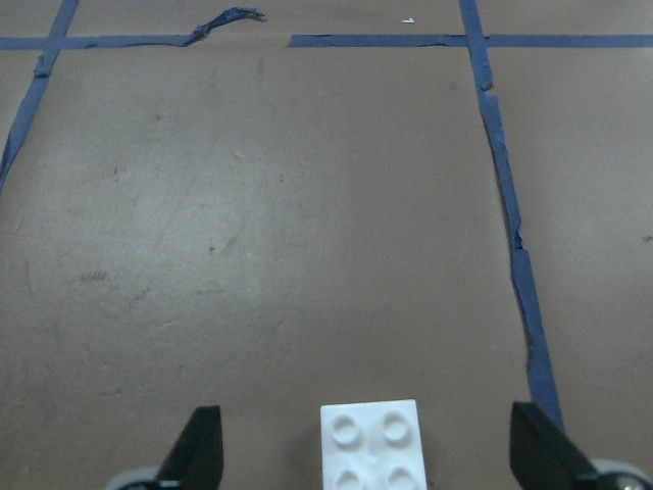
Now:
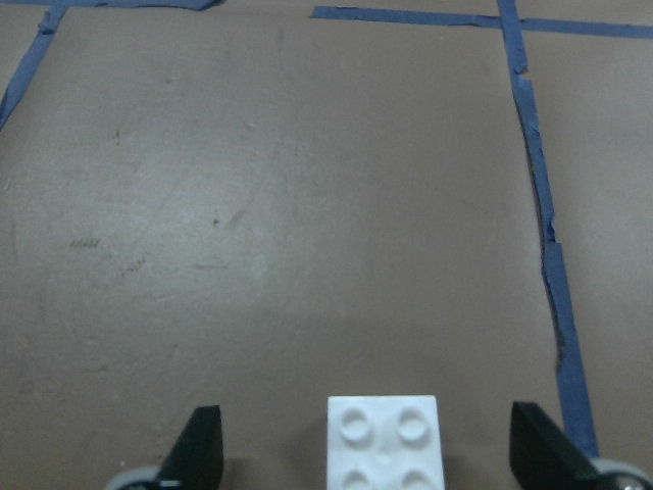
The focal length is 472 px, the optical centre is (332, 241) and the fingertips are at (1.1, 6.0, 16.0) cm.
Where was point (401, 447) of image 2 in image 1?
[387, 447]
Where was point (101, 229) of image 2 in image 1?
[107, 262]
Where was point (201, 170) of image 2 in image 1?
[195, 201]
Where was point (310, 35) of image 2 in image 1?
[289, 64]
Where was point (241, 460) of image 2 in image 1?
[245, 466]
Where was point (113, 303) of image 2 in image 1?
[123, 331]
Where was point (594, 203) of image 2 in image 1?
[557, 211]
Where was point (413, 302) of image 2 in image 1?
[395, 313]
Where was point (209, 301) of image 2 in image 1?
[210, 323]
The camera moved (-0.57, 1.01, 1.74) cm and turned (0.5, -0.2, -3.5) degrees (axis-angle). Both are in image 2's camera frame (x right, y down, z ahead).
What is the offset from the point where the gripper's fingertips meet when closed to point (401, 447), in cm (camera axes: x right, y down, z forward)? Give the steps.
In image 1: (387, 447)
Lens distortion: small
Corrected for the turn = (387, 447) rotated by (-0.5, 0.2, 3.5) degrees = (376, 455)
Shift in x = 376 − 401 = -25 px
Pixels from centre = 376 − 332 = 44 px
Depth = (focal length × move right − pixels from centre × move ahead) ÷ shift = (472 × (-0.57) − 44 × 1.74) ÷ (-25) = (-269.04 − 76.56) ÷ (-25) = -345.6 ÷ (-25) = 13.8 cm
Right of the camera = (x − centre x) × depth ÷ focal length = (401 − 332) × 13.8 ÷ 472 = 2.0 cm
Down from the camera = (y − centre y) × depth ÷ focal length = (447 − 241) × 13.8 ÷ 472 = 6.0 cm
From the fingertips = (right, down, depth) − fingertips = (2.0, 6.0, 13.8) − (1.1, 6.0, 16.0) = (0.9, 0.0, -2.2) cm
Between the fingers? yes
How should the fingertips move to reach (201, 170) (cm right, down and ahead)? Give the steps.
In image 1: (195, 201)
Lens distortion: small
Corrected for the turn = (195, 201) rotated by (-0.5, 0.2, 3.5) degrees = (199, 197)
Shift in y = 197 − 170 = 27 px
Pixels from centre = 197 − 241 = -44 px
Depth = (focal length × move down − pixels from centre × move ahead) ÷ shift = (472 × 1.01 − (-44) × 1.74) ÷ 27 = (476.72 − (-76.56)) ÷ 27 = 553.28 ÷ 27 = 20.5 cm
Right of the camera = (x − centre x) × depth ÷ focal length = (201 − 332) × 20.5 ÷ 472 = -5.7 cm
Down from the camera = (y − centre y) × depth ÷ focal length = (170 − 241) × 20.5 ÷ 472 = -3.1 cm
From the fingertips = (right, down, depth) − fingertips = (-5.7, -3.1, 20.5) − (1.1, 6.0, 16.0) = (-6.8, -9.1, 4.5) cm
Between the fingers? no
